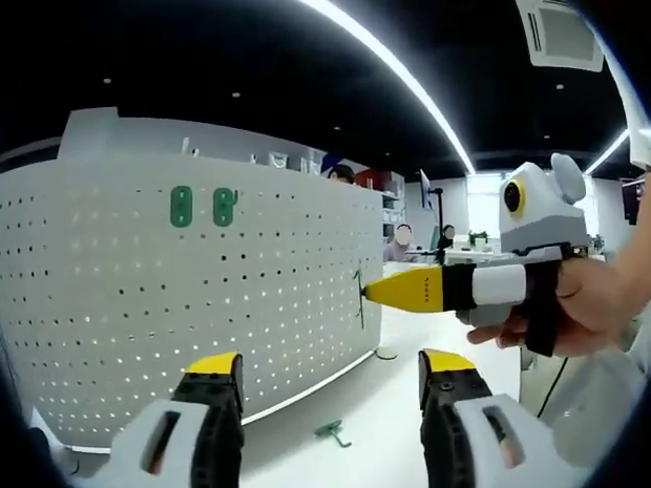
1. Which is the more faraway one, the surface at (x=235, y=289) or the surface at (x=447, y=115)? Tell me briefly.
The surface at (x=447, y=115), by depth.
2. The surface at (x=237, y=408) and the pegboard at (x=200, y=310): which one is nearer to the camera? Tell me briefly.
That would be the surface at (x=237, y=408).
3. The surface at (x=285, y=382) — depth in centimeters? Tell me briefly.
Somewhere near 29.8 cm.
